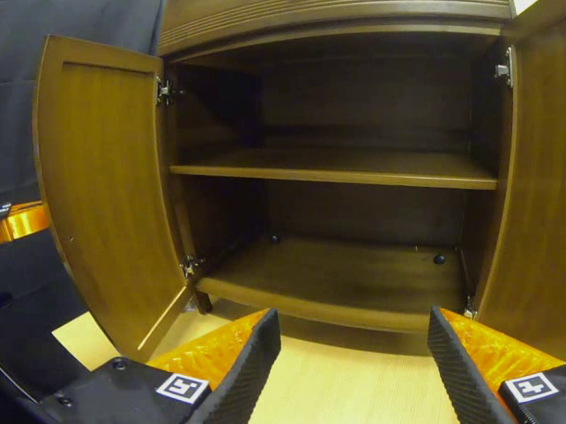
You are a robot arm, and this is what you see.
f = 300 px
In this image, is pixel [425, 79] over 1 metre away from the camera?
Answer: no
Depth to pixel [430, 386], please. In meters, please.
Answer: 0.400
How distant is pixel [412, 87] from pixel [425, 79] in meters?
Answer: 0.035
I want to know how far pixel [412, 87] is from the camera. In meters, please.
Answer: 0.521
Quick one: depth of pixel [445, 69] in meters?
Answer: 0.473
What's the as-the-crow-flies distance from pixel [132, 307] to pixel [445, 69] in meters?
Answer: 0.768
